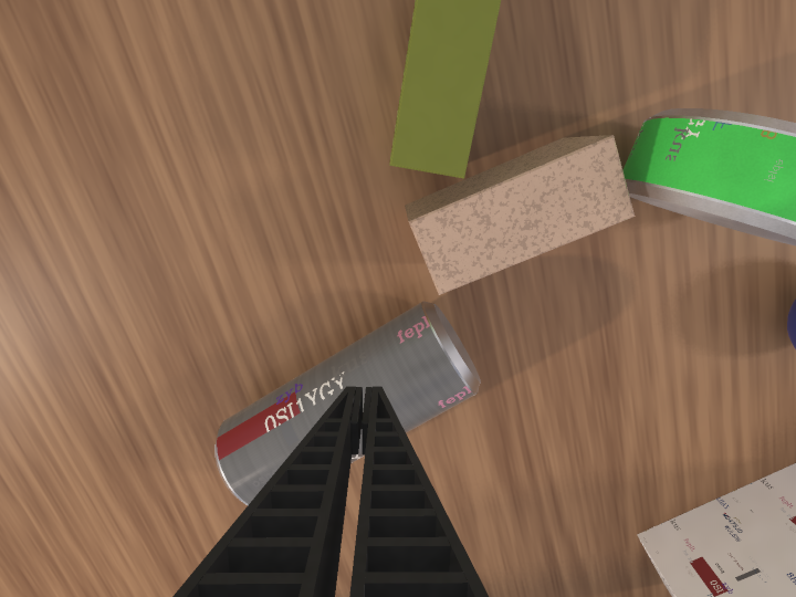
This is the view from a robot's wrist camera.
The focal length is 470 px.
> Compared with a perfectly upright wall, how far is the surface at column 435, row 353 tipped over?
approximately 64 deg
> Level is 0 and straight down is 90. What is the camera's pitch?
approximately 72 deg
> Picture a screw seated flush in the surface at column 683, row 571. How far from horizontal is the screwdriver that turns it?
approximately 0 deg
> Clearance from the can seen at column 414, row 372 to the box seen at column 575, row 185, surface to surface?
approximately 1.5 cm
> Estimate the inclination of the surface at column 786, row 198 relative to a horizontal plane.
approximately 13 deg
